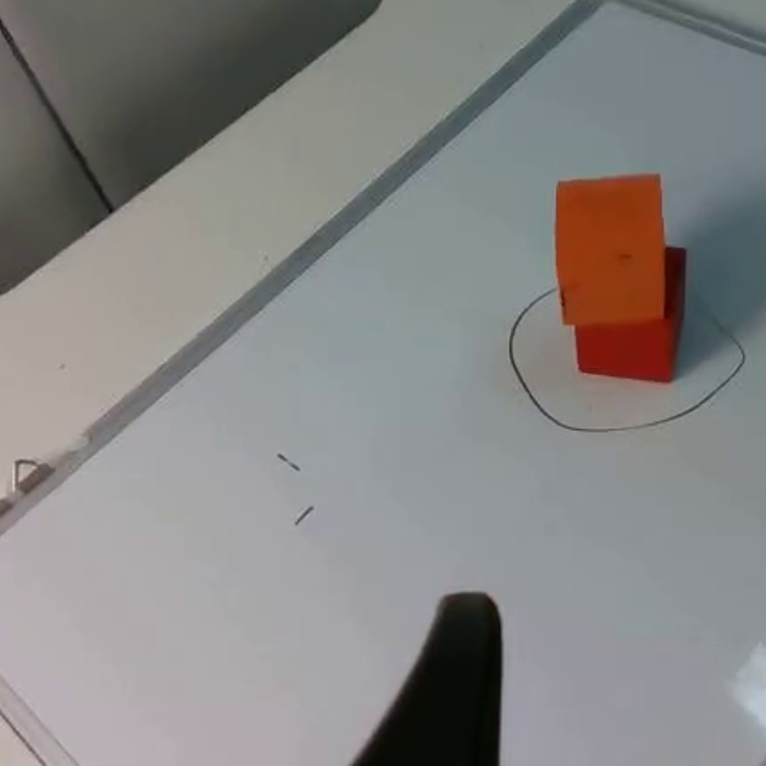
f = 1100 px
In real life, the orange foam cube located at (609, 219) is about seven centimetres long.
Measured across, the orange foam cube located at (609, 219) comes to five centimetres.
